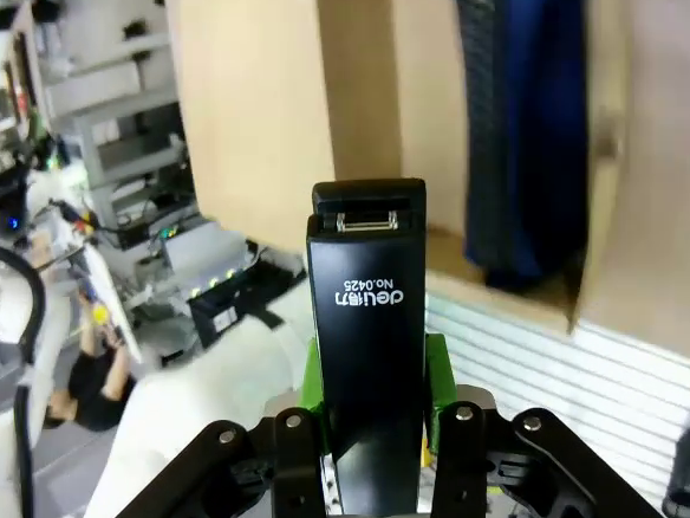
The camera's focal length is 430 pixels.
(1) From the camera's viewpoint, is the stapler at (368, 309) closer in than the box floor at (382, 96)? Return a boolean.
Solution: true
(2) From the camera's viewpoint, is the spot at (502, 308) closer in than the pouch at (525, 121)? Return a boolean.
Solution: false
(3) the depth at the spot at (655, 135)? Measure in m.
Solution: 0.217 metres
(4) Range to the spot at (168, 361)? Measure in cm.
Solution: 247.6 centimetres
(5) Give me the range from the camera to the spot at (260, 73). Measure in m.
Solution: 0.311 metres
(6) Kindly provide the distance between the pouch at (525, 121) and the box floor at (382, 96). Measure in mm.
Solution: 156 millimetres
